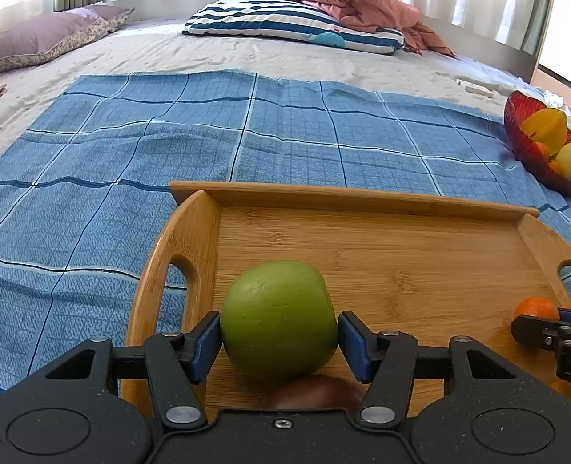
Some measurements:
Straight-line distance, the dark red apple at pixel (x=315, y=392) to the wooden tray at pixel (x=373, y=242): 15.2 cm.
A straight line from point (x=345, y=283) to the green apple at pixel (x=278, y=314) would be 10.0 cm long.
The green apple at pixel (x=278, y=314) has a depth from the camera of 12.8 cm.
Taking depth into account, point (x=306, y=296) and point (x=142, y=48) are 91.4 cm apart.
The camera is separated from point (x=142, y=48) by 75.4 cm.
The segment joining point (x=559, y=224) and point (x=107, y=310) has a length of 47.1 cm.
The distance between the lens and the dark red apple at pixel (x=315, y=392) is 11.9 cm.
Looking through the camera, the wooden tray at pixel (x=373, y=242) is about 24.9 cm away.
